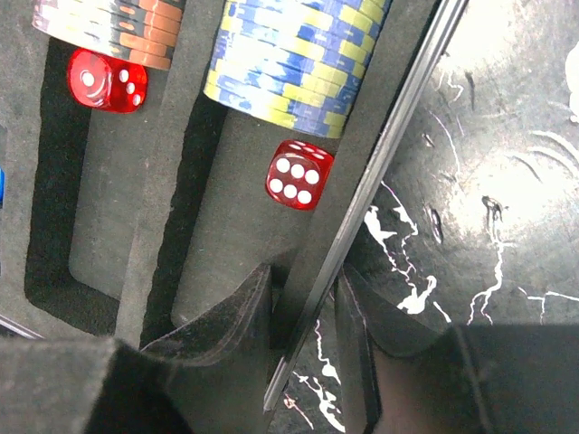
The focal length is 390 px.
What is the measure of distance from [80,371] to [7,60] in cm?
13.5

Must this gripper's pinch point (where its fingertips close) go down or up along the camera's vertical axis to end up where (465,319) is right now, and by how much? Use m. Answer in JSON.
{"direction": "down", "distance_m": 0.023}

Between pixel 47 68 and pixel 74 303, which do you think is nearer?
pixel 47 68

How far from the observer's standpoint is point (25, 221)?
0.146m

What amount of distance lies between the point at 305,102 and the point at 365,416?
0.068 m

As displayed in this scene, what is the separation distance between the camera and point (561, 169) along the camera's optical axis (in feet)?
0.449

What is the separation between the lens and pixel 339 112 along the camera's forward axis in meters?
0.099

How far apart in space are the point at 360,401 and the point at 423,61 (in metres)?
0.080

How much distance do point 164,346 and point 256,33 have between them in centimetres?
6.9

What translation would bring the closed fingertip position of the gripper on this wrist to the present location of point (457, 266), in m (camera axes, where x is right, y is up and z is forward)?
(0.063, 0.000, 0.009)

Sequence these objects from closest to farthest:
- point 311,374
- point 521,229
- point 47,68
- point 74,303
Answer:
point 47,68 → point 521,229 → point 74,303 → point 311,374

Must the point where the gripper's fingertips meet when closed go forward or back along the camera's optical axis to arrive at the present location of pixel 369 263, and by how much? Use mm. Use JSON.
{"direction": "forward", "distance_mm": 20}

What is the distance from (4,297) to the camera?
160 mm

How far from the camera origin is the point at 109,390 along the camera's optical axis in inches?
1.31

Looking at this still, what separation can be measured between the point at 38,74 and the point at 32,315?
0.306 ft

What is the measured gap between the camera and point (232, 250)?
0.495 feet

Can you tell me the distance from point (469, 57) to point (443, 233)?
6.7 centimetres

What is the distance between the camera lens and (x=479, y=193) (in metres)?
0.147

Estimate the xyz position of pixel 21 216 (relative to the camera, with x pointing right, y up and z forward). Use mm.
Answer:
(-97, 0, 146)

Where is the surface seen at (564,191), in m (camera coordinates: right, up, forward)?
(0.101, 0.010, 0.139)

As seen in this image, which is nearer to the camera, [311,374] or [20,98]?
[20,98]

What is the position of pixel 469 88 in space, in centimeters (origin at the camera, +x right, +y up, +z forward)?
(6.5, 4.7, 13.9)

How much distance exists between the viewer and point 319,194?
4.67 inches

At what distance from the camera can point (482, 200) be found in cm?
14.8

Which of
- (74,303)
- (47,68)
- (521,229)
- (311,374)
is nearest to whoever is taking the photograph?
(47,68)

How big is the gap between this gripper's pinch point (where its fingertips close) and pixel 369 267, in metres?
0.035

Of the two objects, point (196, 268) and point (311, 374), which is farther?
point (311, 374)
